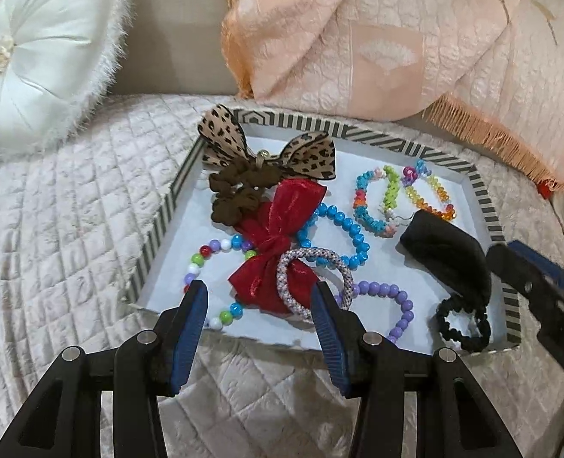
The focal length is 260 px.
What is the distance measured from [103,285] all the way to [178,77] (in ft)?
1.194

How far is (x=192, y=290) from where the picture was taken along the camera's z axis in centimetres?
10.6

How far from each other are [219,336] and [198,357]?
0.022 m

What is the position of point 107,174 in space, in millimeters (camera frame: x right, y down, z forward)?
(-202, -64, 257)

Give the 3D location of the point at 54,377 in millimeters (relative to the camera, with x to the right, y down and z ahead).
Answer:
(-65, 45, 47)

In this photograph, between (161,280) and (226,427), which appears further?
(161,280)

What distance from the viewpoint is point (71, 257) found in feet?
0.642

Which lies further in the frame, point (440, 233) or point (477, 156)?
point (477, 156)

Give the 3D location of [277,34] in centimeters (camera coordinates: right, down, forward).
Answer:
(0.0, -24.5, 26.9)

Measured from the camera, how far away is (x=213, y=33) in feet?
1.018

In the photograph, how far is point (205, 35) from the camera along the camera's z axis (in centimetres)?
31.5

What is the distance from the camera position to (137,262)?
0.162 meters

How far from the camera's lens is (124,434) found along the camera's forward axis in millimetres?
38

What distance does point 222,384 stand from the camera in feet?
0.518

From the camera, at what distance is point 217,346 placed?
6.82 inches

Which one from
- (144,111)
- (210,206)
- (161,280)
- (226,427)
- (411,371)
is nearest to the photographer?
(411,371)

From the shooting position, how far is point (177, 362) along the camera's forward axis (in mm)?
69

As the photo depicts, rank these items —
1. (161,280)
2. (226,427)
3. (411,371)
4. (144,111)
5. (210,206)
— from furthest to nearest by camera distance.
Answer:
(144,111), (210,206), (161,280), (226,427), (411,371)

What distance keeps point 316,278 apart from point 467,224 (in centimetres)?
21.3

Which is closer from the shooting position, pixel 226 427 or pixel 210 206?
pixel 226 427

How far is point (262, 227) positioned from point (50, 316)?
212 millimetres

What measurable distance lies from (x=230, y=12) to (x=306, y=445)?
0.438m

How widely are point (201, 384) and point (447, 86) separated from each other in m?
0.424
